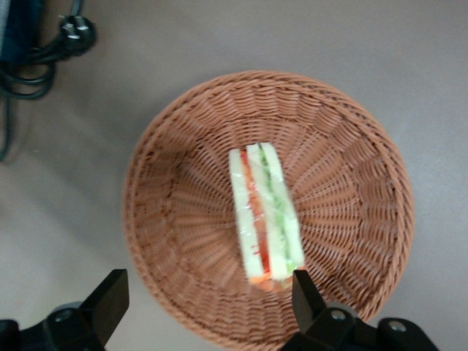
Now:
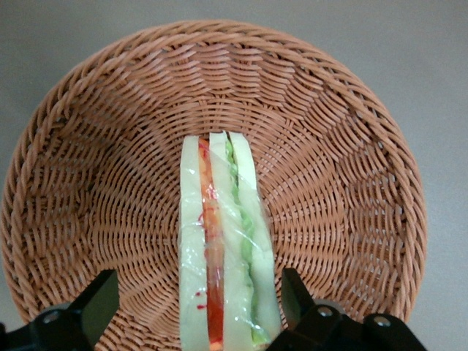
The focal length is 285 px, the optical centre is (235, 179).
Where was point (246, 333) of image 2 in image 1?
[283, 265]
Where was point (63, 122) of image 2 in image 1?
[151, 154]
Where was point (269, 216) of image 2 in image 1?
[297, 198]
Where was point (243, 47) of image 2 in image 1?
[261, 87]
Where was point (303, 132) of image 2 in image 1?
[314, 134]
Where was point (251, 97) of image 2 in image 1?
[273, 115]
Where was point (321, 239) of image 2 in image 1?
[338, 210]
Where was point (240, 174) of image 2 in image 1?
[271, 172]
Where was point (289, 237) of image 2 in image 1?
[314, 211]
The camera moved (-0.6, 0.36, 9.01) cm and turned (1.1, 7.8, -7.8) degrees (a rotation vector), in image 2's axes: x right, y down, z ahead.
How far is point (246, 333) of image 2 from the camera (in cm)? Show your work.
Match in image 1: (283, 265)
Lens distortion: small
Without the rotation = (283, 265) rotated by (-1.1, -7.8, 7.8) degrees = (232, 273)
Parallax in y = 273 - 333 = -60 px
Pixels from centre = 273 - 179 = 94 px
Depth = (focal length · move down - pixels from centre · move ahead) / parallax = (285 · 0.36 - 94 · 9.01) / (-60) = (102.6 - 846.94) / (-60) = -744.34 / (-60) = 12.4 cm
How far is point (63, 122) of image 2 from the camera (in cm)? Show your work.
Match in image 1: (151, 154)
Lens distortion: small
Without the rotation = (151, 154) rotated by (-1.1, -7.8, 7.8) degrees = (111, 144)
Parallax in x = 111 - 63 = 48 px
Pixels from centre = 111 - 235 = -124 px
Depth = (focal length · move right - pixels from centre · move ahead) / parallax = (285 · (-0.6) - (-124) · 9.01) / 48 = (-171 - (-1117.24)) / 48 = 946.24 / 48 = 19.7 cm
